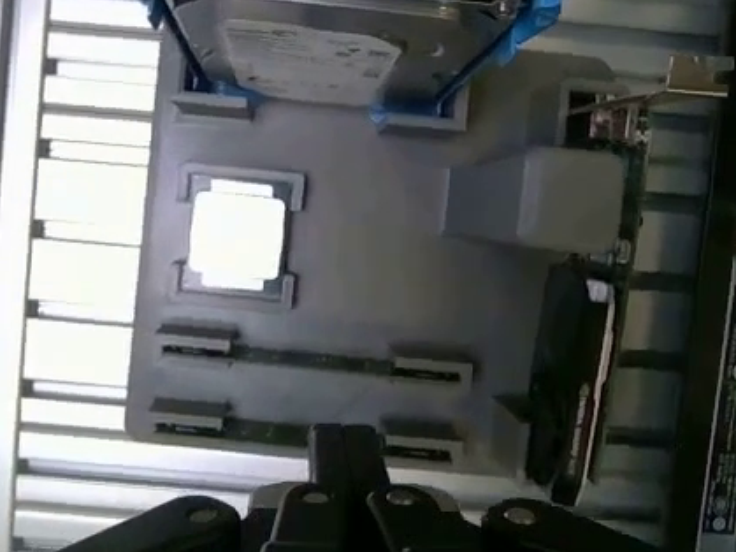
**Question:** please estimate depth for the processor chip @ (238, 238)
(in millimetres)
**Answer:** 313 millimetres

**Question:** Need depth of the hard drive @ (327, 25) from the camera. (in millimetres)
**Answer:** 199 millimetres

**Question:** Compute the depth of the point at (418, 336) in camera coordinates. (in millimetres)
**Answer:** 340 millimetres

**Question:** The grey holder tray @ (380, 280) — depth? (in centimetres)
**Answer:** 33.6 centimetres

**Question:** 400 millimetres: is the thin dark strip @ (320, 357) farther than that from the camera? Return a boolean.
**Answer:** false

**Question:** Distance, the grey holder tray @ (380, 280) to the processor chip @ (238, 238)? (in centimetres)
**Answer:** 7.2 centimetres

